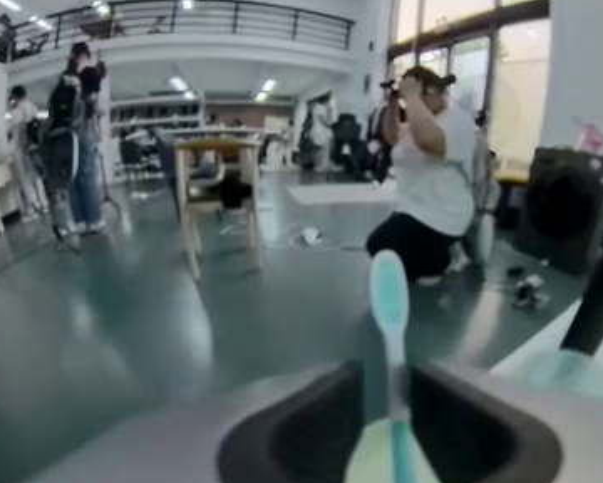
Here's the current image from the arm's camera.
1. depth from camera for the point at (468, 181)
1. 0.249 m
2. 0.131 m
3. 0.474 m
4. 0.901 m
4
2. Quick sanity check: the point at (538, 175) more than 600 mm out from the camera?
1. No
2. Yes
2
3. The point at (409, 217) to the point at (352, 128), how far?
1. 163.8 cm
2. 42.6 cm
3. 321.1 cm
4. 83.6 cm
3
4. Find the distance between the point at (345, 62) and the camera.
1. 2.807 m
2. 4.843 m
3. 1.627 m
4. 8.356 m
2
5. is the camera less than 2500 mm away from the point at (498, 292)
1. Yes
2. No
1
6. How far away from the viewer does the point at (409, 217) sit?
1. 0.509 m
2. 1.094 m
2
